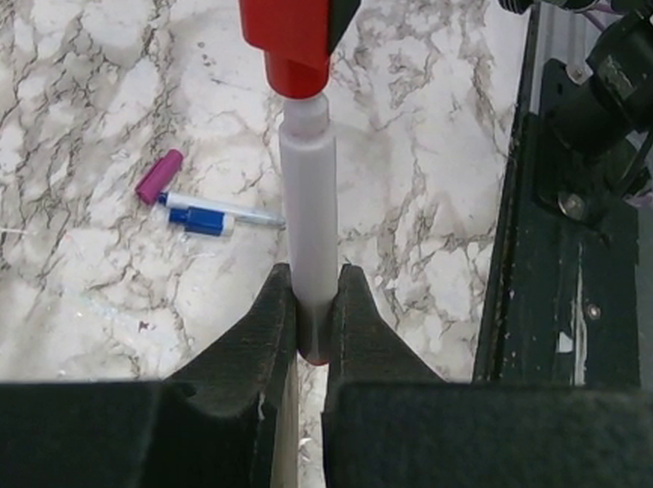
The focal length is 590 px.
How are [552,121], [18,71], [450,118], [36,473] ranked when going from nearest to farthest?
[36,473]
[18,71]
[450,118]
[552,121]

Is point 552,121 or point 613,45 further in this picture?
point 552,121

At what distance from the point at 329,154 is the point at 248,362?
3.4 centimetres

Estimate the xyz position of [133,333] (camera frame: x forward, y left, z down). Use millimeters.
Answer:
(339, 108, 50)

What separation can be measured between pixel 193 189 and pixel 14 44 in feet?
0.50

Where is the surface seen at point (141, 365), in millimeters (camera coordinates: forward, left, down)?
(333, 102, 66)

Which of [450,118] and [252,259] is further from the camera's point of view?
[450,118]

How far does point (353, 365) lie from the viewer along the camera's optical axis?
0.280 feet

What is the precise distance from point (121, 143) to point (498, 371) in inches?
11.81

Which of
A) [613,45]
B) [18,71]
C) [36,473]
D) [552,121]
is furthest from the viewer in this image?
[552,121]

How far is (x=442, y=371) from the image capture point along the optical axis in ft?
1.31

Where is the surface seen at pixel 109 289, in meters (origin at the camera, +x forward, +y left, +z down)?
(0.344, 0.124, 0.026)

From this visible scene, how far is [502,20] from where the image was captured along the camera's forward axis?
0.61 m

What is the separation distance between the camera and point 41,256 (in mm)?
338

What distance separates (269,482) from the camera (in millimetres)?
68

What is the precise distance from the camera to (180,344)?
346mm

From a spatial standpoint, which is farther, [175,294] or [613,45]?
[613,45]

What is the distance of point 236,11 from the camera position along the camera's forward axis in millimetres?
476

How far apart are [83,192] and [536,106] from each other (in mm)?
420

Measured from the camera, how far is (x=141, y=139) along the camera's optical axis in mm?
393

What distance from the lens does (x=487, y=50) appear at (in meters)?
0.58

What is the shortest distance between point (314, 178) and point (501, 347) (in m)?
0.36

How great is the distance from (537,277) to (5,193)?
379mm
